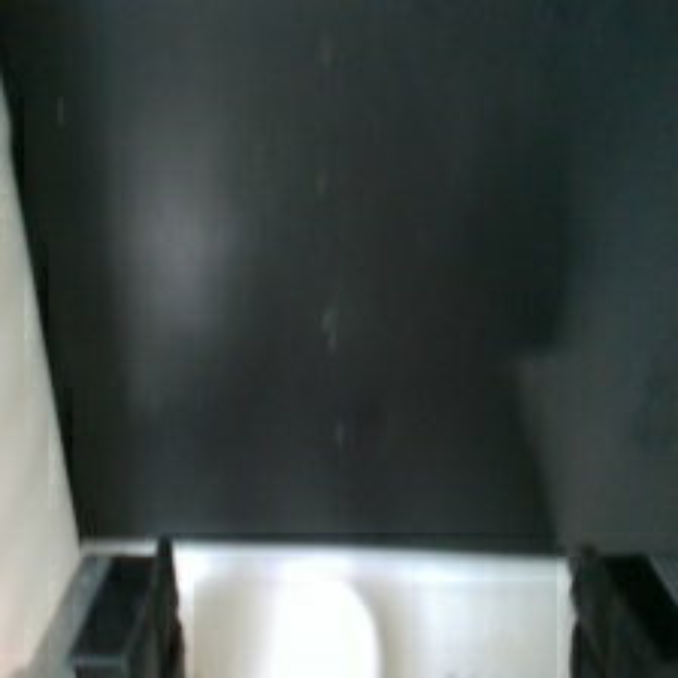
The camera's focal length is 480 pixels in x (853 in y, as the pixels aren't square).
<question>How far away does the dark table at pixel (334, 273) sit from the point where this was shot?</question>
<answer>About 3.6 inches.</answer>
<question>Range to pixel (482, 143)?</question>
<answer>3.3 inches.</answer>
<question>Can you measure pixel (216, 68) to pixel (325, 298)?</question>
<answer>About 1.2 inches apart.</answer>
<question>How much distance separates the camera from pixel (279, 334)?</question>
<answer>Pixel (279, 334) sits about 3.8 inches away.</answer>
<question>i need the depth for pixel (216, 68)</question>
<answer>Its depth is about 3.1 inches.</answer>
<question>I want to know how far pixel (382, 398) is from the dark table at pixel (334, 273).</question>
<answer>They're about 0.8 inches apart.</answer>
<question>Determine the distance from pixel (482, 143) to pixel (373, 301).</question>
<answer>About 1.0 inches apart.</answer>
